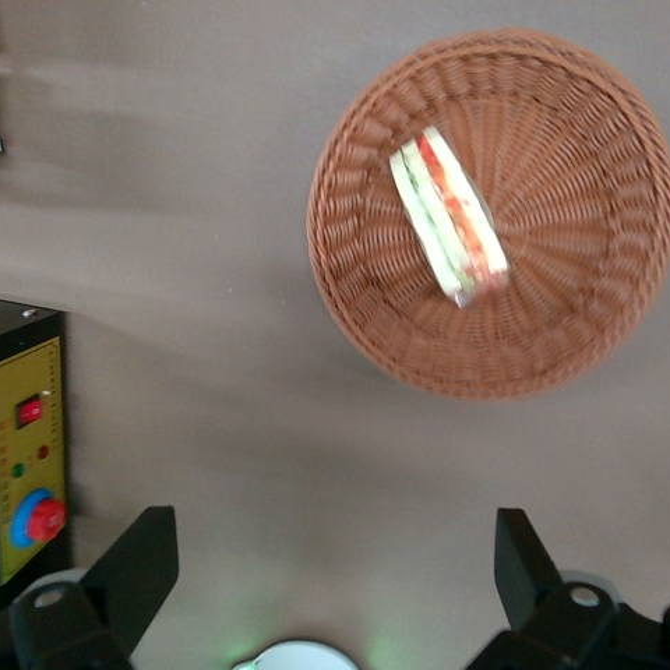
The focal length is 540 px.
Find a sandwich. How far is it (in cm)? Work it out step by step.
Position in the image: (450, 218)
Endpoints: (415, 230), (481, 201)
Span in pixels = sqrt((481 - 415)^2 + (230 - 201)^2) = 72 px
Actual span ≈ 5.2 cm
Depth = focal length * actual span / span in pixels = 540 * 5.2 / 72 = 39.0 cm
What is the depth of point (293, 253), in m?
0.512
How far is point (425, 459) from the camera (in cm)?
56.3
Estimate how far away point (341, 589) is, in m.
0.621
